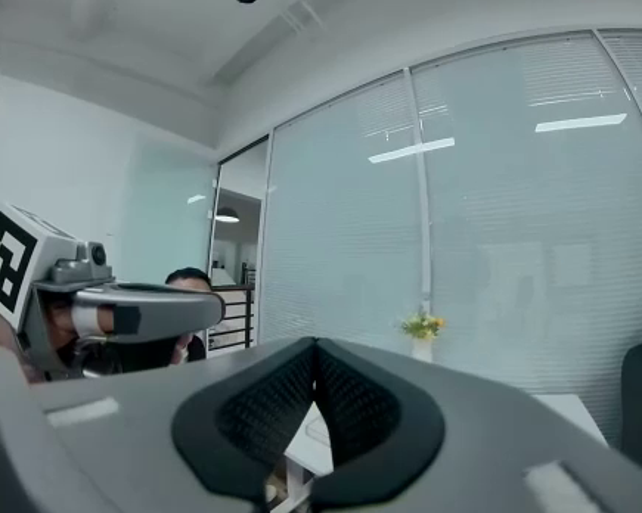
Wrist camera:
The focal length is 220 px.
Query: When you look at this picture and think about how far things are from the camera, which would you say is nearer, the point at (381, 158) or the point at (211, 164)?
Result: the point at (381, 158)
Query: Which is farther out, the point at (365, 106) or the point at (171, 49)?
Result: the point at (171, 49)
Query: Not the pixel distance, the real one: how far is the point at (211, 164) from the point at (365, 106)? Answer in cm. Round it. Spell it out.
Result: one hundred eighty-one centimetres
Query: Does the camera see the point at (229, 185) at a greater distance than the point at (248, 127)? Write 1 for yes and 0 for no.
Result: 1
